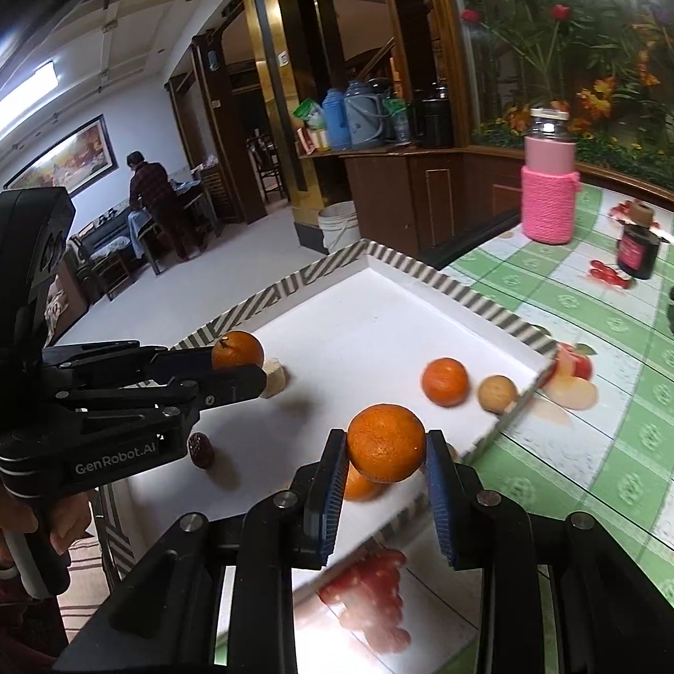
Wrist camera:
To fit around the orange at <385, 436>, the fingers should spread 2.8 cm.
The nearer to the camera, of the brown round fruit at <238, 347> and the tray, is the brown round fruit.
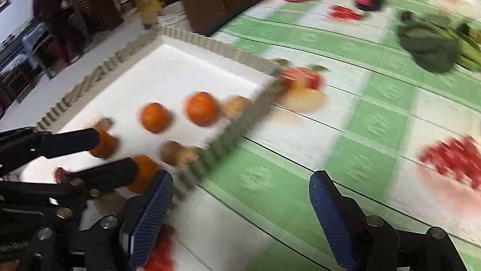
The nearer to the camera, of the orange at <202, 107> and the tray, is the orange.
